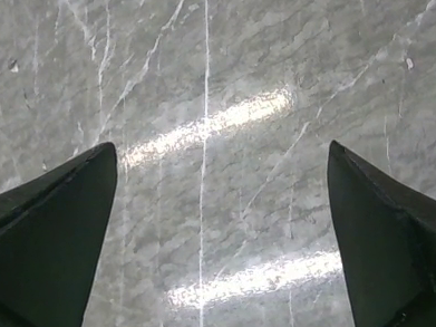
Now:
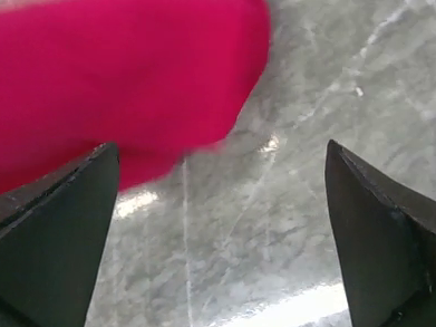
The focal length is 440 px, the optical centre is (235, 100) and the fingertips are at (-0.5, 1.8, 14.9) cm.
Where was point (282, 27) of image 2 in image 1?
out of view
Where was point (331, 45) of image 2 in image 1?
[383, 7]
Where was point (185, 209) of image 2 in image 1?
[203, 174]
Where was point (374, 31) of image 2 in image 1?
out of view
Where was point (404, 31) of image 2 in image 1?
out of view
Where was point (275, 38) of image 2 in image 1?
out of view
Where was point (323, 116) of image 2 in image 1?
[365, 87]
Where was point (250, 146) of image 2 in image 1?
[280, 113]
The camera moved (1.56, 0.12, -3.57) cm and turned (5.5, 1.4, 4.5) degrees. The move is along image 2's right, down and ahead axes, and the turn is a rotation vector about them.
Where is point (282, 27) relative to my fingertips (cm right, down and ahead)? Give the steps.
In image 1: out of view, so can't triangulate
Estimated depth ≈ 37.1 cm
Right of the camera = (x - centre x) × depth / focal length = (282 - 235) × 37.1 / 440 = 4.0 cm
Down from the camera = (y - centre y) × depth / focal length = (27 - 100) × 37.1 / 440 = -6.2 cm
Offset = (right, down, depth) - fingertips = (4.0, -6.2, 37.1) - (-0.5, 1.8, 14.9) = (4.5, -8.0, 22.2) cm
Would closing now pinch that exact spot? no
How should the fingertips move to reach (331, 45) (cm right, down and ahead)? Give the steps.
In image 1: (383, 7)
Lens distortion: small
Without the rotation = (383, 7) rotated by (-5.5, -1.4, -4.5) degrees = (363, 40)
Parallax in x = 363 - 331 = 32 px
Pixels from centre = 363 - 235 = 128 px
Depth = (focal length × move right - pixels from centre × move ahead) / parallax = (440 × 1.56 - 128 × (-3.57)) / 32 = (686.4 - (-456.96)) / 32 = 1143.36 / 32 = 35.7 cm
Right of the camera = (x - centre x) × depth / focal length = (331 - 235) × 35.7 / 440 = 7.8 cm
Down from the camera = (y - centre y) × depth / focal length = (45 - 100) × 35.7 / 440 = -4.5 cm
Offset = (right, down, depth) - fingertips = (7.8, -4.5, 35.7) - (-0.5, 1.8, 14.9) = (8.3, -6.3, 20.8) cm
Would closing now pinch that exact spot? no
